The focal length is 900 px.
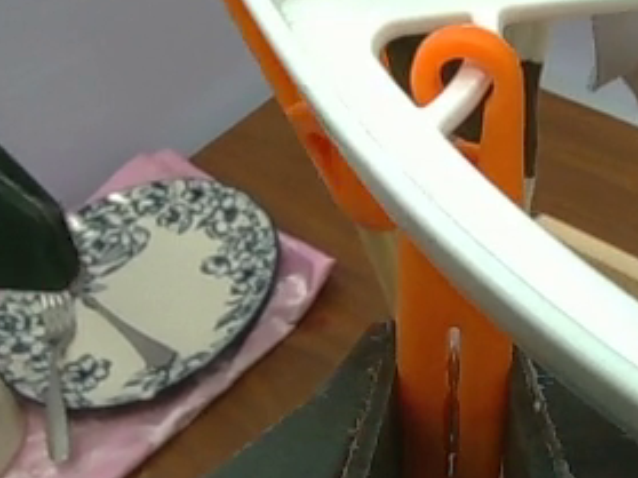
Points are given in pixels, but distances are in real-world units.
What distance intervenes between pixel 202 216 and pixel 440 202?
647 millimetres

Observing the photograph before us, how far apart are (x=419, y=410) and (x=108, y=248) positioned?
635mm

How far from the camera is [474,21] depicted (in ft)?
0.34

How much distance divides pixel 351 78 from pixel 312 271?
55.1 cm

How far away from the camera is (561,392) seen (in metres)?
0.11

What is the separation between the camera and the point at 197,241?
2.350 feet

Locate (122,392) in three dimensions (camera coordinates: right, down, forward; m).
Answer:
(-0.128, 0.102, 0.626)

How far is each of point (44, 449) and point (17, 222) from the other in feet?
1.68

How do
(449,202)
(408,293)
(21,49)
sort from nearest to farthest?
1. (449,202)
2. (408,293)
3. (21,49)

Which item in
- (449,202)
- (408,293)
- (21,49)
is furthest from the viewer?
(21,49)

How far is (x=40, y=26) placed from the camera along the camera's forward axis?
28.08 inches

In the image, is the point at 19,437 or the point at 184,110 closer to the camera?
the point at 19,437

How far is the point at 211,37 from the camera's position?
0.81 meters

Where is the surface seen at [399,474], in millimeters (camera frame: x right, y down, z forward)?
(10, 30, 115)

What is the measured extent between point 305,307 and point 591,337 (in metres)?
0.56

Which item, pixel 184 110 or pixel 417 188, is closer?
pixel 417 188

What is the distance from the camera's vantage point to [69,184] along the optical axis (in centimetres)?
78.6

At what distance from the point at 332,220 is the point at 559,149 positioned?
0.19 meters

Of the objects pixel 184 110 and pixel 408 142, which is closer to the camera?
pixel 408 142

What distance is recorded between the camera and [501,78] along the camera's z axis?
0.326ft

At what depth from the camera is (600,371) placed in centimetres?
7.9

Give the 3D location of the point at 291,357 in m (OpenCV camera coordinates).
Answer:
(-0.017, 0.081, 0.627)

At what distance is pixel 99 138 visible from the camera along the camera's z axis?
2.576 feet
